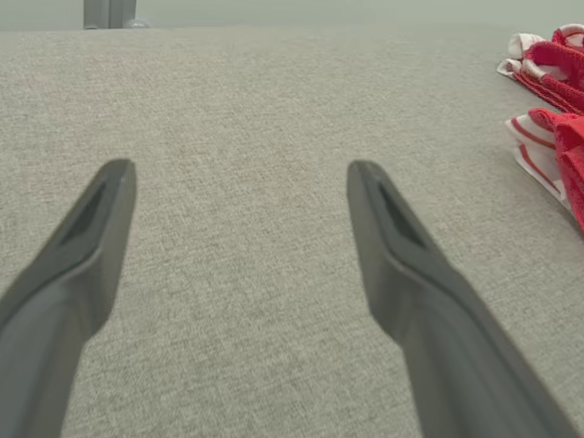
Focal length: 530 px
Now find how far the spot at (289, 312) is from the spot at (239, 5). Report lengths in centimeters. 60 centimetres.
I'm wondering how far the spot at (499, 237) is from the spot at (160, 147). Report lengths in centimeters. 17 centimetres.
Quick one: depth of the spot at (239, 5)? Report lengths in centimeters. 70 centimetres.
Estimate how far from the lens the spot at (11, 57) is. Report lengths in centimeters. 28 centimetres.
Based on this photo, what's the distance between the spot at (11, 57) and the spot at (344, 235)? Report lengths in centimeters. 22 centimetres.
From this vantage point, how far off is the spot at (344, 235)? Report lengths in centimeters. 24 centimetres.
